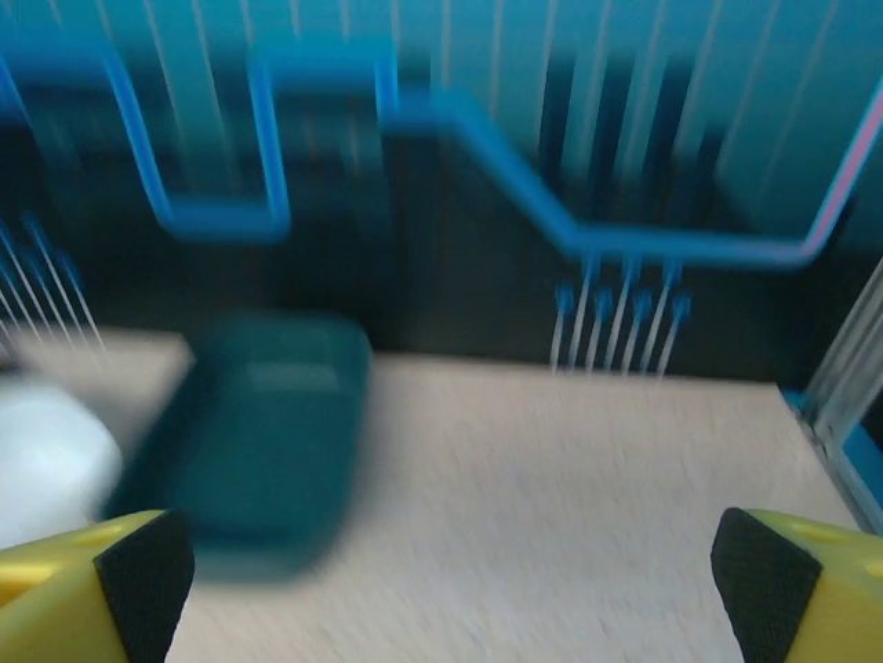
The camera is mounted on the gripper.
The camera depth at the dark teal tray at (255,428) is 0.49 m.
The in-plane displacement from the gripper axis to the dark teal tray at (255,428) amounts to 0.17 m to the left and 0.22 m down.
